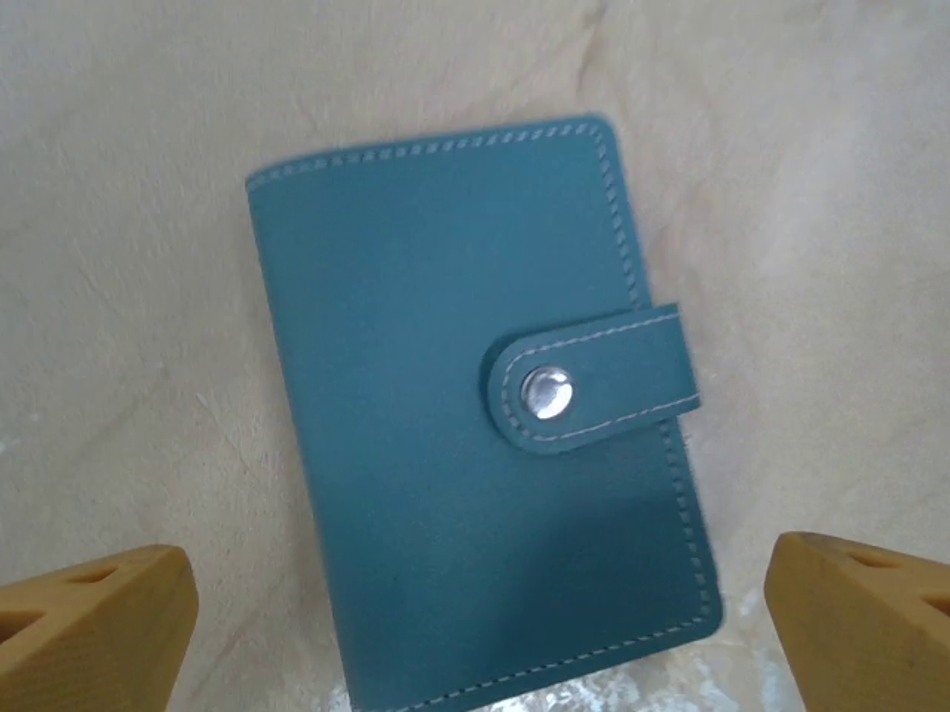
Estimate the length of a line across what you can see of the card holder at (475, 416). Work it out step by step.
Actual span ≈ 10.6 cm
Opposite edges: (440, 136), (552, 683)
Span in pixels = sqrt((552 - 440)^2 + (683 - 136)^2) = 558 px
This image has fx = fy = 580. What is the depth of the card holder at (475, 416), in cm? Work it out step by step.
Distance = focal length * actual span / span in pixels = 580 * 10.6 / 558 = 11.0 cm
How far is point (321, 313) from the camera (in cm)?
10.7
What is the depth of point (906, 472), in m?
0.135
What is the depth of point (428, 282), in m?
0.109
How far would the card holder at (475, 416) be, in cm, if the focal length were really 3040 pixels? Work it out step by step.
Distance = focal length * actual span / span in pixels = 3040 * 10.6 / 558 = 57.7 cm
